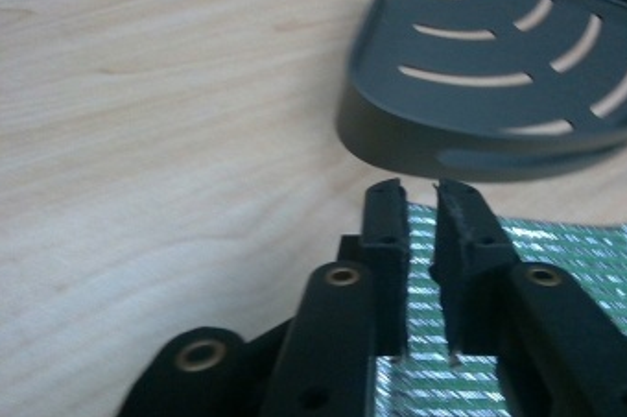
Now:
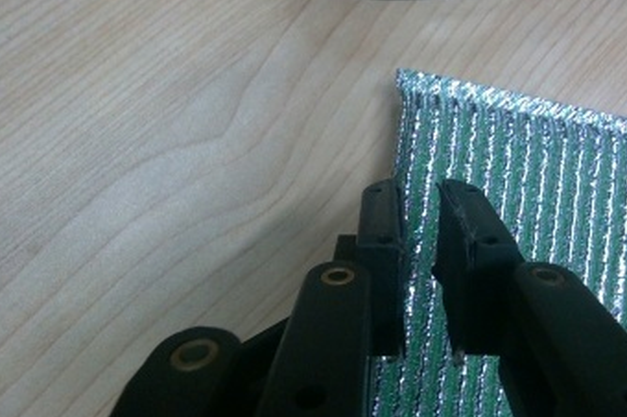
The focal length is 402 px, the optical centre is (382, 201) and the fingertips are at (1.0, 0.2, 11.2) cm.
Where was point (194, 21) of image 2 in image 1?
[252, 154]
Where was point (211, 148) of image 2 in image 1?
[233, 244]
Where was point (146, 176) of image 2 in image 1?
[175, 253]
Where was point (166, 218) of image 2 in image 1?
[178, 290]
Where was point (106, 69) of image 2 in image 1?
[175, 171]
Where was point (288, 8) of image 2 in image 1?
[320, 161]
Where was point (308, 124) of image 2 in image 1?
[312, 245]
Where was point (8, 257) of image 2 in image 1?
[35, 288]
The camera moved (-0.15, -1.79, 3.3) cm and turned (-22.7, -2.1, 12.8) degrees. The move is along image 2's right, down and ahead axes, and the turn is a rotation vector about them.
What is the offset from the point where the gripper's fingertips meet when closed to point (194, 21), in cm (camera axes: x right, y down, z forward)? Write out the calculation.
Same point in image 1: (252, 154)
Lens distortion: small
With the camera's turn undone = (252, 154) rotated by (22.7, 2.1, -12.8) degrees = (227, 12)
Shift in x = 227 - 194 = 33 px
Pixels from centre = 227 - 382 = -155 px
Depth = (focal length × move right - pixels from centre × move ahead) / shift = (402 × (-0.15) - (-155) × 3.3) / 33 = (-60.3 - (-511.5)) / 33 = 451.2 / 33 = 13.7 cm
Right of the camera = (x - centre x) × depth / focal length = (194 - 382) × 13.7 / 402 = -6.4 cm
Down from the camera = (y - centre y) × depth / focal length = (21 - 201) × 13.7 / 402 = -6.1 cm
Offset = (right, down, depth) - fingertips = (-6.4, -6.1, 13.7) - (1.0, 0.2, 11.2) = (-7.4, -6.3, 2.5) cm
Between the fingers? no
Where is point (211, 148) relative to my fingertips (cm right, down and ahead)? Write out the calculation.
Same point in image 1: (233, 244)
Lens distortion: small
With the camera's turn undone = (233, 244) rotated by (22.7, 2.1, -12.8) degrees = (242, 115)
Shift in y = 115 - 148 = -33 px
Pixels from centre = 115 - 201 = -86 px
Depth = (focal length × move down - pixels from centre × move ahead) / shift = (402 × (-1.79) - (-86) × 3.3) / (-33) = (-719.58 - (-283.8)) / (-33) = -435.78 / (-33) = 13.2 cm
Right of the camera = (x - centre x) × depth / focal length = (211 - 382) × 13.2 / 402 = -5.6 cm
Down from the camera = (y - centre y) × depth / focal length = (148 - 201) × 13.2 / 402 = -1.7 cm
Offset = (right, down, depth) - fingertips = (-5.6, -1.7, 13.2) - (1.0, 0.2, 11.2) = (-6.6, -1.9, 2.0) cm
Between the fingers? no
